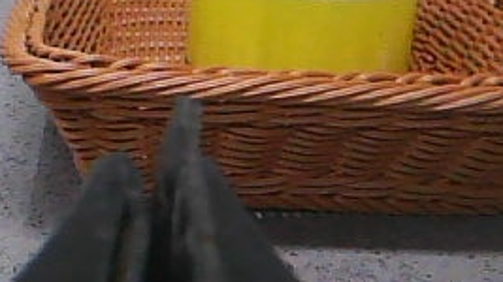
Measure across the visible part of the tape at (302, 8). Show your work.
Physical size ≈ 10.8 cm
Edge pixels: (188, 4), (418, 14)
Apparent size = sqrt((418 - 188)^2 + (14 - 4)^2) = 230 px
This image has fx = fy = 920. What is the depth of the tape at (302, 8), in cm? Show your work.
Distance from the camera = focal length * physical size / apparent size = 920 * 10.8 / 230 = 43.2 cm
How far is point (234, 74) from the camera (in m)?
0.302
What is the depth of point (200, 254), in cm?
8.7
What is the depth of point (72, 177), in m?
0.371
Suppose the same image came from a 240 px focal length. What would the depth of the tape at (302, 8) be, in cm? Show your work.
Distance from the camera = focal length * physical size / apparent size = 240 * 10.8 / 230 = 11.3 cm
